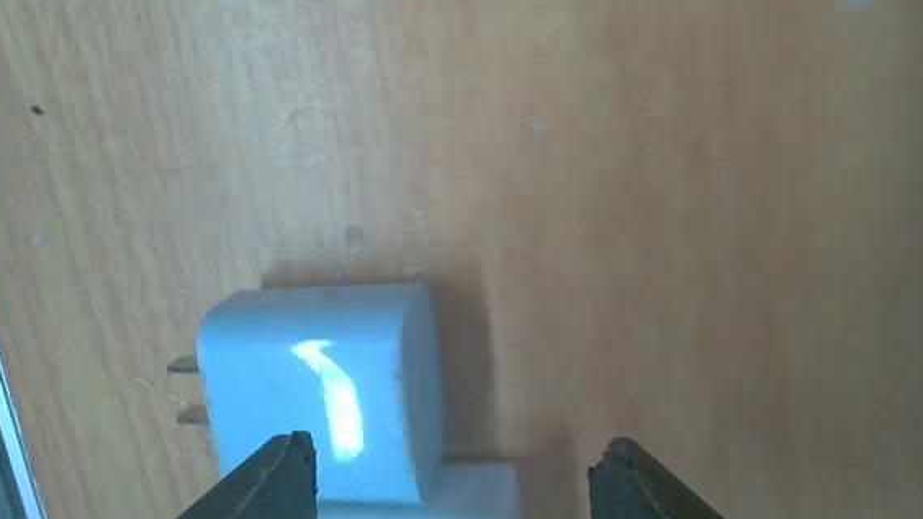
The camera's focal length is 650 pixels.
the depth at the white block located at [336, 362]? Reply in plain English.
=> From the viewpoint of this photo, the white block located at [336, 362] is 0.120 m away.
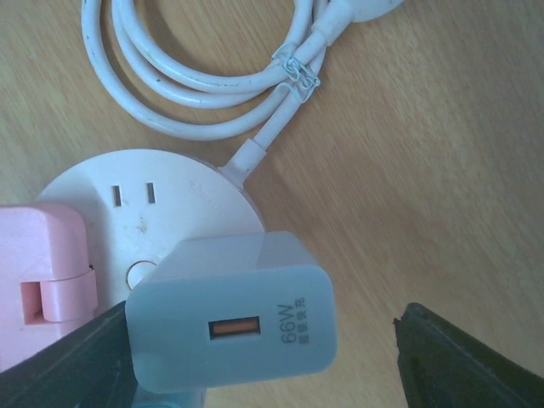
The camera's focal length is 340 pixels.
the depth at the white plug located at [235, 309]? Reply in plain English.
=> From the viewpoint of this photo, the white plug located at [235, 309] is 0.078 m away.
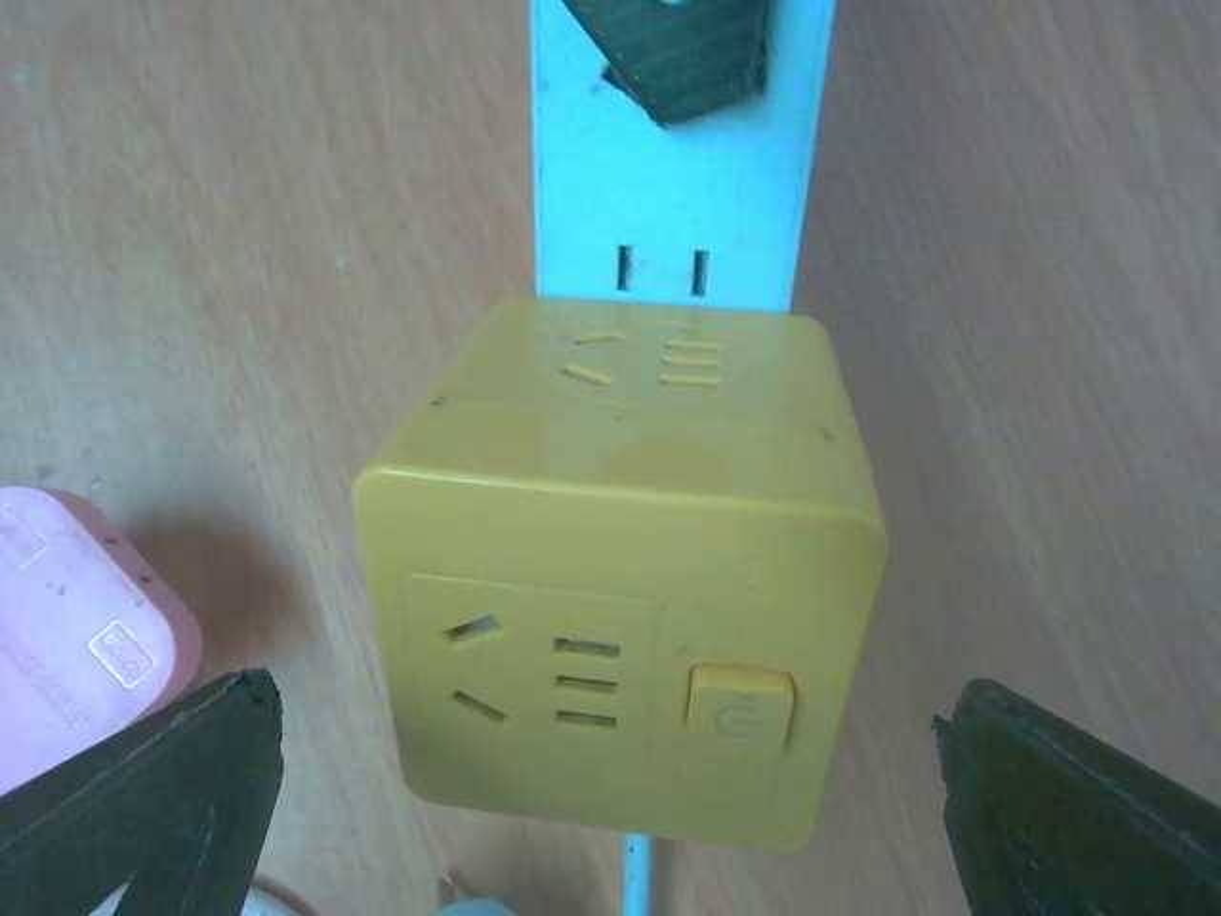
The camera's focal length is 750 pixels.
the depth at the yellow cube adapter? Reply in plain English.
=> From the viewpoint of this photo, the yellow cube adapter is 0.072 m away.
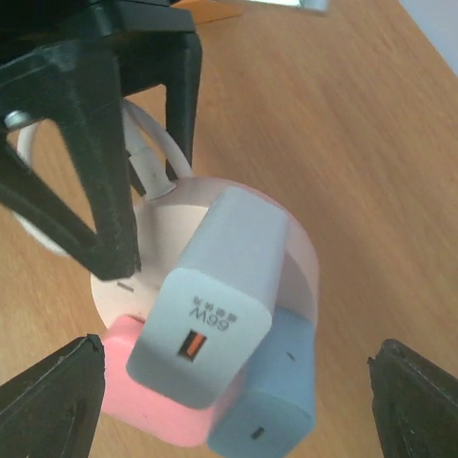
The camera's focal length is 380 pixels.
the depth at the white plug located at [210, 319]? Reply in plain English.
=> From the viewpoint of this photo, the white plug located at [210, 319] is 0.086 m away.
